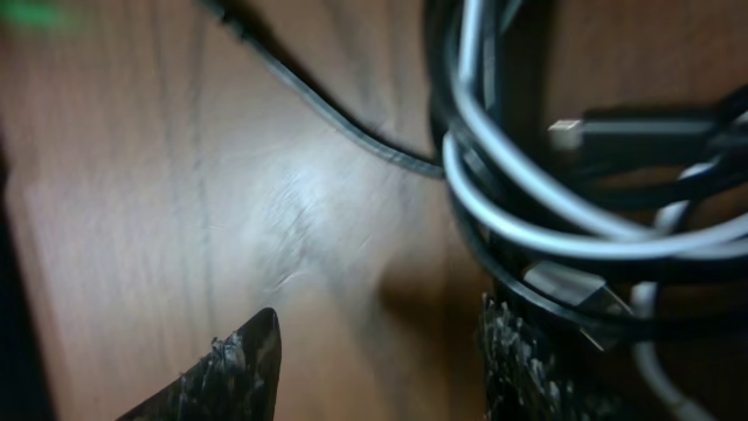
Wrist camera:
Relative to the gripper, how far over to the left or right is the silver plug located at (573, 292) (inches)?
right by 1.9
